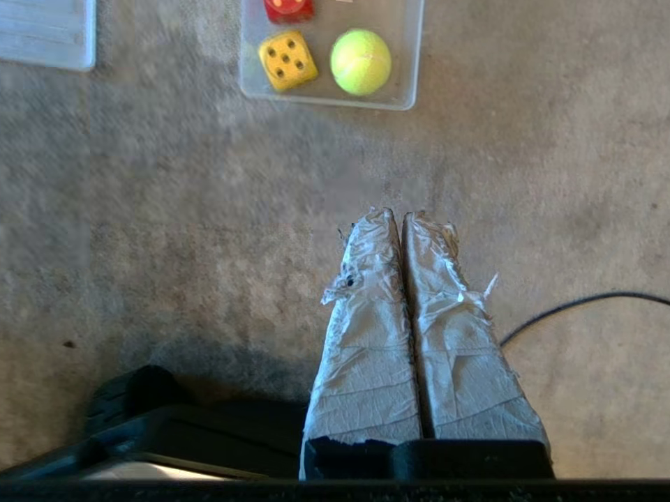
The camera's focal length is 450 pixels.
- the spot at <260, 466> or the spot at <213, 94> nearer to camera
Use a full sentence.
- Between the spot at <260, 466> and the spot at <213, 94>, the lens is nearest to the spot at <260, 466>.
- closer one? the spot at <61, 133> / the spot at <149, 436>
Use a full sentence.
- The nearer to the camera, of the spot at <61, 133> and the spot at <149, 436>, is the spot at <149, 436>.
- The spot at <294, 142> — depth, in cm? Use a full sentence.
- The camera sees the spot at <294, 142> at a depth of 55.8 cm.
- which one is more distant the spot at <208, 67> or the spot at <183, 339>
Use a full sentence.
- Looking at the spot at <208, 67> and the spot at <183, 339>, the one further back is the spot at <183, 339>.
- What's the spatial distance between the spot at <61, 133> and the spot at <294, 142>, in cm? Use a full sentence.
- From the spot at <61, 133> to the spot at <294, 142> it is 28.4 cm.
